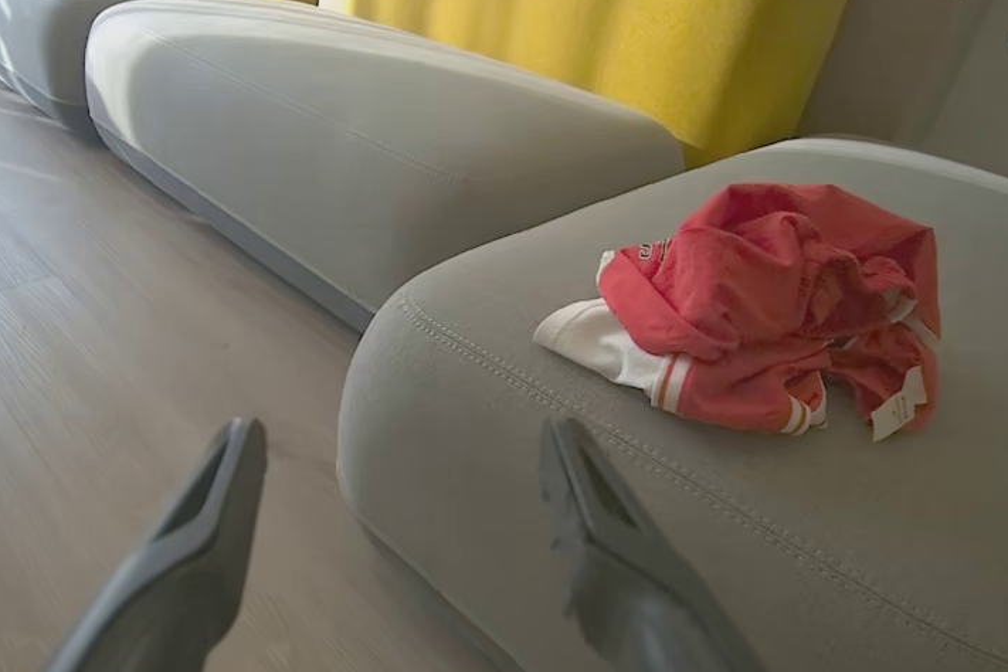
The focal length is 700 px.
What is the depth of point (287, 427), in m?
0.916
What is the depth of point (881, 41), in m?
1.123
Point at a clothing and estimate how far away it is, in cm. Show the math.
Position in the image: (774, 301)
Edges: (731, 425), (746, 184)
Size in the image = sqrt((746 - 731)**2 + (425 - 184)**2) = 241 px
Real size ~ 15.4 cm
Distance from the camera = focal length * real size / size in the image = 700 * 15.4 / 241 = 44.7 cm
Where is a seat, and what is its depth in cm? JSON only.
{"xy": [913, 563], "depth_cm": 37.7}
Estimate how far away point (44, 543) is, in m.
0.731
